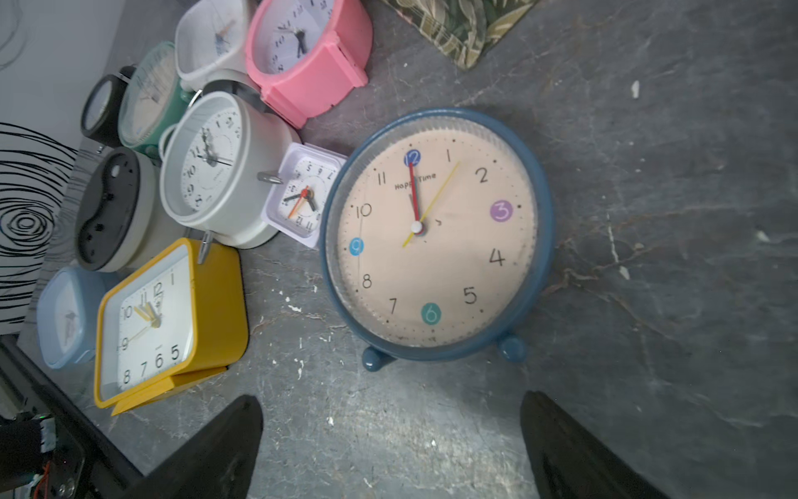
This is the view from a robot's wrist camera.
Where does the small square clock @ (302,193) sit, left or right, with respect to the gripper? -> left
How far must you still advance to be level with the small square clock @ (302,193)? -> ~12.5 centimeters
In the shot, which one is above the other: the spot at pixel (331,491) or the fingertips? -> the fingertips
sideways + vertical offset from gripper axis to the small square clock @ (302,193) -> 6.2 centimeters to the left; 3.3 centimeters up
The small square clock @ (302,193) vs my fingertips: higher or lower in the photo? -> higher
